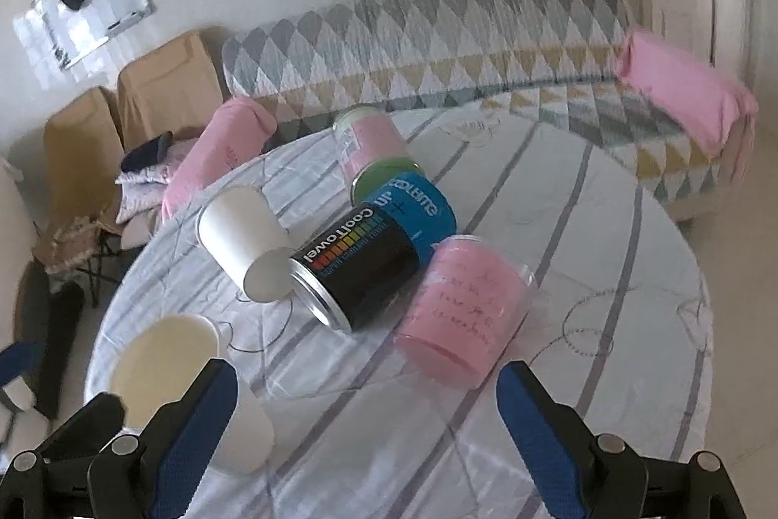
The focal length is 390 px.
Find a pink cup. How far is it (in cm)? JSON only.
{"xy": [468, 309], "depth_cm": 19.1}
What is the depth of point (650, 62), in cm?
95.6
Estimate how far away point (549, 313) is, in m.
0.231
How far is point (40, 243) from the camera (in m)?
1.406
